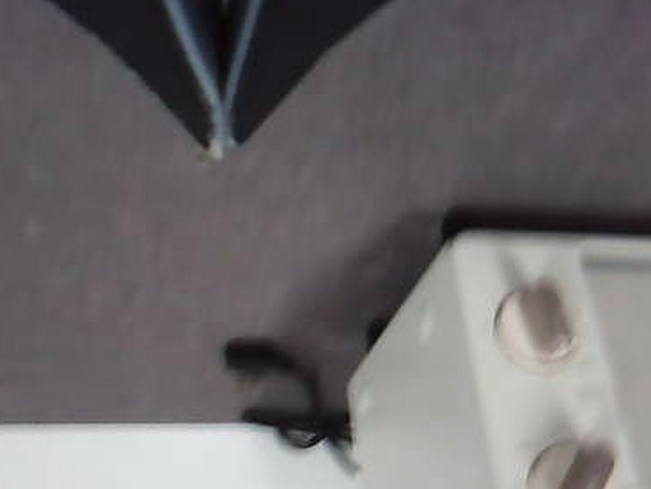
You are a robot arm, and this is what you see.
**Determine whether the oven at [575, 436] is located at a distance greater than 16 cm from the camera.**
Yes

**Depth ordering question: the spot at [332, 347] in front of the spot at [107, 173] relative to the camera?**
No

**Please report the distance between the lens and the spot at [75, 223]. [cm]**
41.9 cm

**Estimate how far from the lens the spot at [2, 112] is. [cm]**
33.9 cm

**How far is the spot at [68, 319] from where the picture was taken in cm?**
52.3 cm

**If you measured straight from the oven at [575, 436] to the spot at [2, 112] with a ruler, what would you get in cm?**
28.5 cm

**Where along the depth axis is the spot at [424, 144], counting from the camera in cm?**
38.7 cm

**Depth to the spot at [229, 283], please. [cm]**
49.3 cm

